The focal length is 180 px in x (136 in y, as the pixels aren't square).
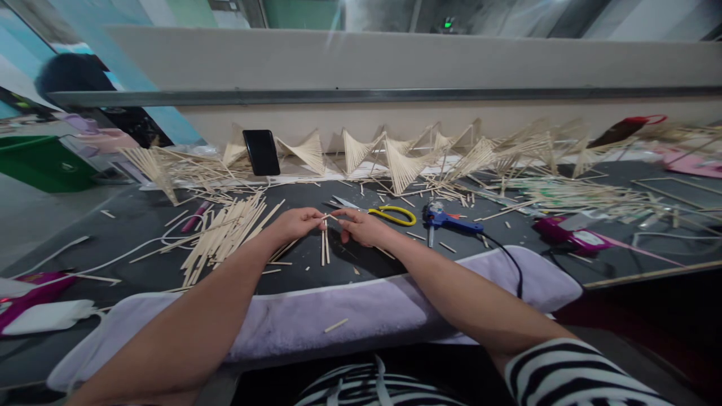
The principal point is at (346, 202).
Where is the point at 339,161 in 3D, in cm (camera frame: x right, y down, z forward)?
(-2.6, -20.0, 64.7)

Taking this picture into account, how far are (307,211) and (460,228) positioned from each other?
33.4 cm

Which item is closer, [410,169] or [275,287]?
[275,287]

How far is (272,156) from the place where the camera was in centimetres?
50.9

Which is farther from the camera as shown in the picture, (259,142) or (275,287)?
(259,142)

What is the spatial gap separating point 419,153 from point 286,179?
55.4 cm

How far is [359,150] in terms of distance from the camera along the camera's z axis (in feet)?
1.844

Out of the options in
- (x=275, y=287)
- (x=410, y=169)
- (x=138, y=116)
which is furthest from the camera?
(x=138, y=116)

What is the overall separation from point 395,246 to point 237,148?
579 mm

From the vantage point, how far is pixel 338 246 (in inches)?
14.00

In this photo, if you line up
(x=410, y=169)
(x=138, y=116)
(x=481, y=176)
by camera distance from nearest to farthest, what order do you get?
(x=410, y=169), (x=481, y=176), (x=138, y=116)

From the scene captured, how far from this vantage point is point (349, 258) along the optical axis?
0.335 metres

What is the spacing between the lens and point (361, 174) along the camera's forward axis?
1.916 feet

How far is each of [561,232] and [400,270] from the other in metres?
0.366

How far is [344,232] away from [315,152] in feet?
1.185

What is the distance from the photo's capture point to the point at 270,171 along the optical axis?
525 mm

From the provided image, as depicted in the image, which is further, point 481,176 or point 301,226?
point 481,176

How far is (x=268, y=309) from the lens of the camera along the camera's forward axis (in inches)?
9.91

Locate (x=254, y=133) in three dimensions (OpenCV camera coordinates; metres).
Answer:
(-0.249, -0.250, 0.481)

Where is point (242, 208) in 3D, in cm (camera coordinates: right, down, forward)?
(-25.9, 1.7, 44.7)

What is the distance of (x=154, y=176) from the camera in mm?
432

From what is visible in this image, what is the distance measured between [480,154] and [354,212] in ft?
1.500

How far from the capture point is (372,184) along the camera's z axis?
1.790ft
